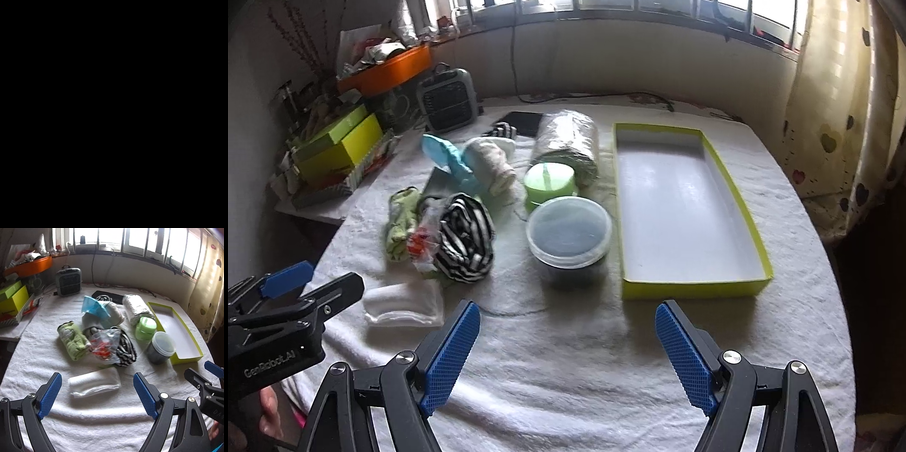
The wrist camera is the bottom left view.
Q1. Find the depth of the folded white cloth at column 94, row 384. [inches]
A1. 7.7 inches

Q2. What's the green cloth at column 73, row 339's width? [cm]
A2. 5.6 centimetres

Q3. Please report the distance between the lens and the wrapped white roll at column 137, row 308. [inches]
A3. 11.7 inches

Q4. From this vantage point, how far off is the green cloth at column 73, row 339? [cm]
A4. 25.1 centimetres

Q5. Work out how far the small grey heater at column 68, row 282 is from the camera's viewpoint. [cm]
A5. 39.0 centimetres

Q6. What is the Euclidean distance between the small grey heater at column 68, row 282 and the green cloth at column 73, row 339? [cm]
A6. 30.0 centimetres

